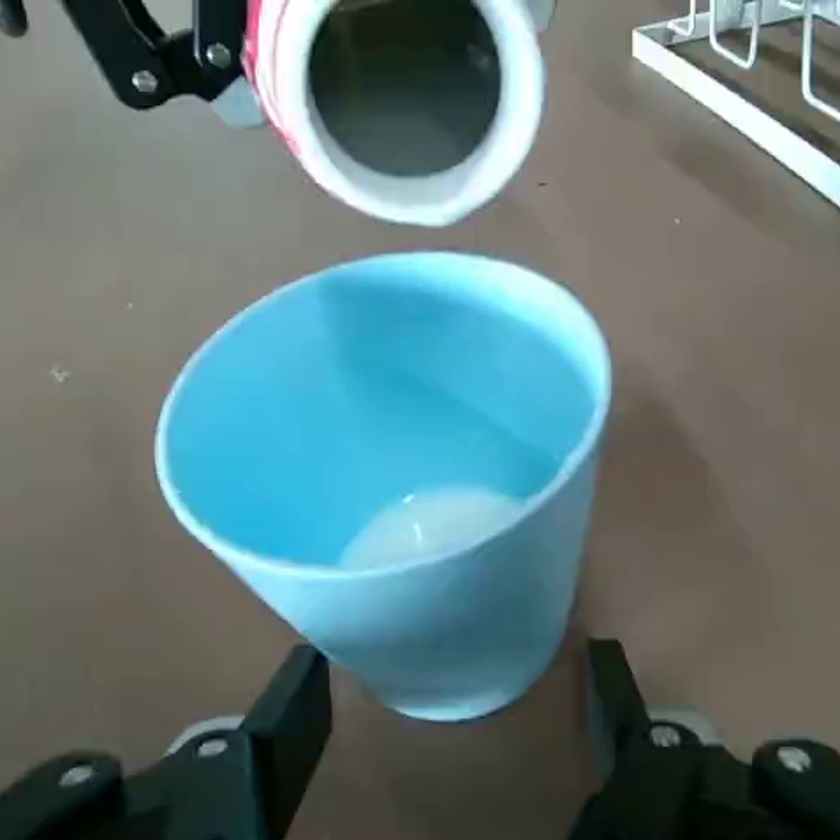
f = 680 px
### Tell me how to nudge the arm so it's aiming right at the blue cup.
Left by 0.017 m; up by 0.046 m.

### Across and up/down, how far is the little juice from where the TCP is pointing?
Left by 0.008 m; up by 0.028 m.

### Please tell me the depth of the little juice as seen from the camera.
0.171 m.

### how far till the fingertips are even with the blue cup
0.015 m.

